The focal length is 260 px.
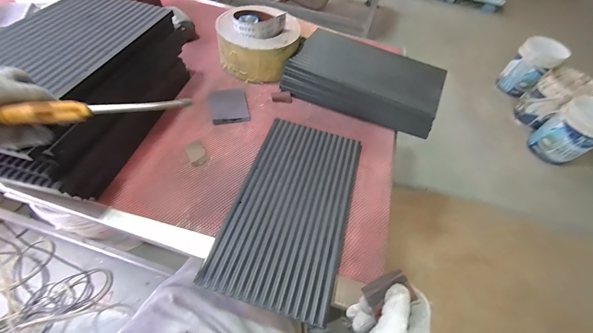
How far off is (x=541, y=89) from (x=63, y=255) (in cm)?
286.4

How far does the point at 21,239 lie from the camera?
113.8 cm

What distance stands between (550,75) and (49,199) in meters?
2.528

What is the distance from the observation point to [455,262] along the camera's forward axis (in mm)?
1127

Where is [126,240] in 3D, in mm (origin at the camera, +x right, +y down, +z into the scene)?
(-744, 324, 1131)

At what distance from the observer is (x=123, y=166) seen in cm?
58.9

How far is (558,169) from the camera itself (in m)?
1.724

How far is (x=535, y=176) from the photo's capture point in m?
1.631

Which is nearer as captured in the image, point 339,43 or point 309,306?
point 309,306

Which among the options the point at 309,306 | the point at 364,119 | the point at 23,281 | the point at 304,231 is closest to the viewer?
the point at 309,306

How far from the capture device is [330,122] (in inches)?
29.70

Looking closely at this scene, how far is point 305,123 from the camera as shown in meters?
0.738

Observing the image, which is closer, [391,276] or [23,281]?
[391,276]

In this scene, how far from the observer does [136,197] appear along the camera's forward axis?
550 mm

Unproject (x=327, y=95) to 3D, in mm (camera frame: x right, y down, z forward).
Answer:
(91, -207, 754)

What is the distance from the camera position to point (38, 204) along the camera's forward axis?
847mm

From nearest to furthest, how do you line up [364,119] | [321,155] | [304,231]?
[304,231], [321,155], [364,119]

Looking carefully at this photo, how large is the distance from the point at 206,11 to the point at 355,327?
1188 millimetres

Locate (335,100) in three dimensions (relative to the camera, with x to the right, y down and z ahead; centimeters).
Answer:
(11.5, -19.3, 75.7)

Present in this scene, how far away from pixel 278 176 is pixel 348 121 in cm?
29.8

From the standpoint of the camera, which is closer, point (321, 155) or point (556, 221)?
point (321, 155)

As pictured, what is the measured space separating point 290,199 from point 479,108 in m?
1.911

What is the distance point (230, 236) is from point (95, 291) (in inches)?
40.27
